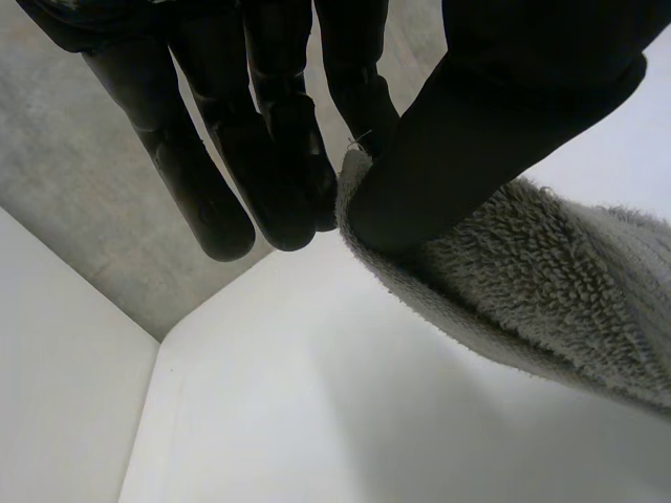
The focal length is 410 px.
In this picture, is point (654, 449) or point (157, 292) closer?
point (654, 449)

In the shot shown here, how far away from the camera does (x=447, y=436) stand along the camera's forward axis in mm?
244

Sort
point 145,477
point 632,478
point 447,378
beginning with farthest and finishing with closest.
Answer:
1. point 145,477
2. point 447,378
3. point 632,478

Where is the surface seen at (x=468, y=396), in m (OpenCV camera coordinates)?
(0.082, 0.088, 0.256)

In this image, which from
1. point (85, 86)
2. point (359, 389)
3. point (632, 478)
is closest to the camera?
point (632, 478)

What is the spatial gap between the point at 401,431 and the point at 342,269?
0.764 feet

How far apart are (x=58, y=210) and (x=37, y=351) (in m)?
0.215

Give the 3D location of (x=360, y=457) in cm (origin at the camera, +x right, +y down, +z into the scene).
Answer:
(1.6, 13.3, 26.9)

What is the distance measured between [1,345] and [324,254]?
13.86 inches

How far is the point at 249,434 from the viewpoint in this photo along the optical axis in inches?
13.97

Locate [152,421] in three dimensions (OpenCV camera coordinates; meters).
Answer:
(-0.213, 0.193, 0.473)

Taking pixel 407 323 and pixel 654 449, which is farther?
pixel 407 323

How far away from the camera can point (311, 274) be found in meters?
0.512

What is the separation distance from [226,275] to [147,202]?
0.519 feet

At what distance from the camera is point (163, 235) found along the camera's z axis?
60.4 cm

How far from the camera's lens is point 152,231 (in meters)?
0.599

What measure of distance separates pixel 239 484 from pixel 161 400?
0.739 feet

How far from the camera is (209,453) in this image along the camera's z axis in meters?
0.367

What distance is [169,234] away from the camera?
60.6 cm

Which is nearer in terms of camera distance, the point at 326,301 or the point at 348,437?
the point at 348,437

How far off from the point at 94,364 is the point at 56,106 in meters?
0.326

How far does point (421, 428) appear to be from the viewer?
258 millimetres

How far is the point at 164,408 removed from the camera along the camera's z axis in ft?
1.571
